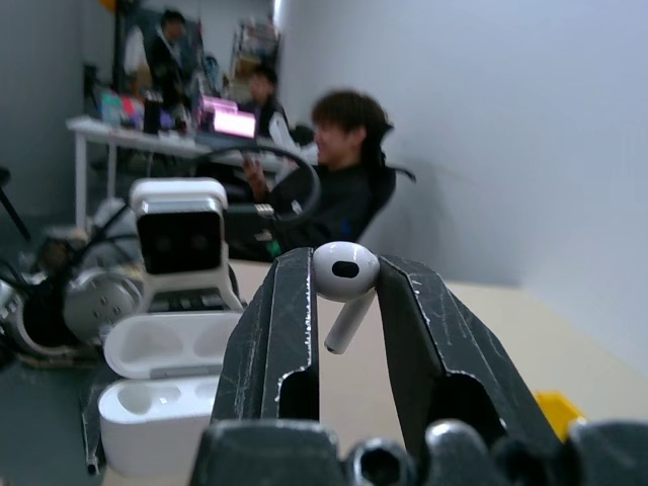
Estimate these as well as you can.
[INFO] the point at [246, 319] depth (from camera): 0.07m
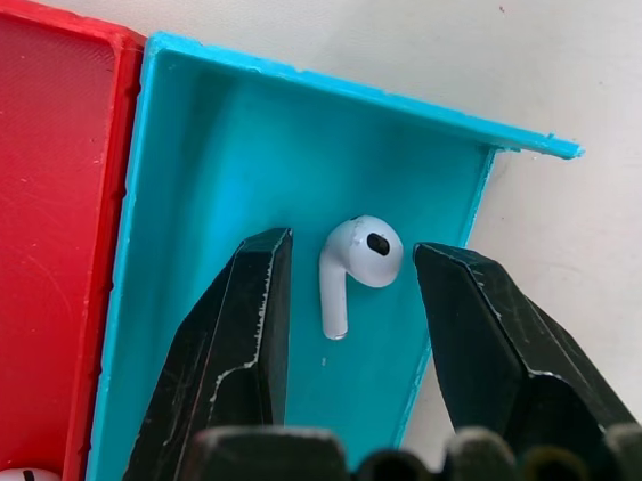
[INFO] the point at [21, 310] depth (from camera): 0.11m
